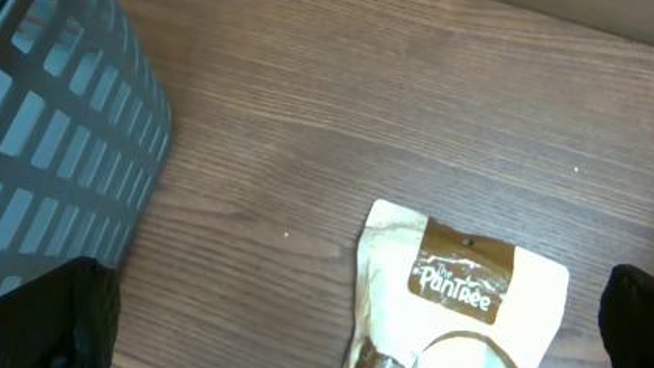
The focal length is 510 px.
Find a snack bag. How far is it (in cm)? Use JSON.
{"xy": [462, 295], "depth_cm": 35.6}
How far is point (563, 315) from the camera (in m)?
0.372
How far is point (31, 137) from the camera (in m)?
0.204
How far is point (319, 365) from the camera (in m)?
0.359
